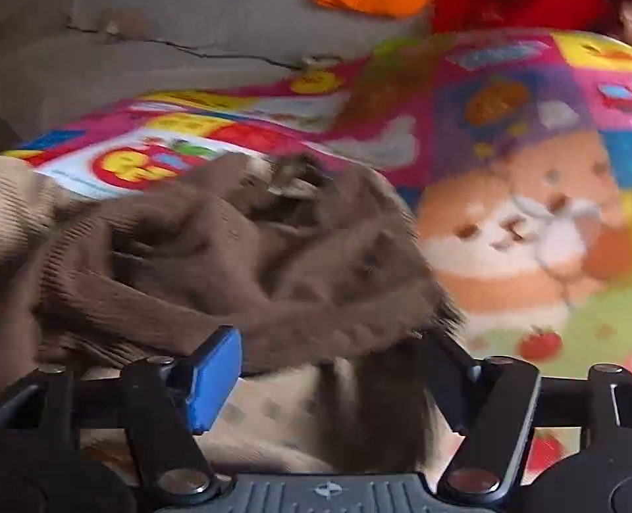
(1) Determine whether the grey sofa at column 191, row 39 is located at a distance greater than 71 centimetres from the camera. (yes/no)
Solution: Yes.
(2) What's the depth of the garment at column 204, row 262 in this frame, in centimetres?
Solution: The garment at column 204, row 262 sits about 25.3 centimetres away.
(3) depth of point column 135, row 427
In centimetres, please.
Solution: Depth: 7.2 centimetres.
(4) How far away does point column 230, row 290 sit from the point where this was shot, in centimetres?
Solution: The depth is 25.8 centimetres.
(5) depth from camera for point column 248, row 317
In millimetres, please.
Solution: Depth: 259 millimetres.
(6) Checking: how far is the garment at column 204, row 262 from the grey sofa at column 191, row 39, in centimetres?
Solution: Around 151.8 centimetres, point to point.
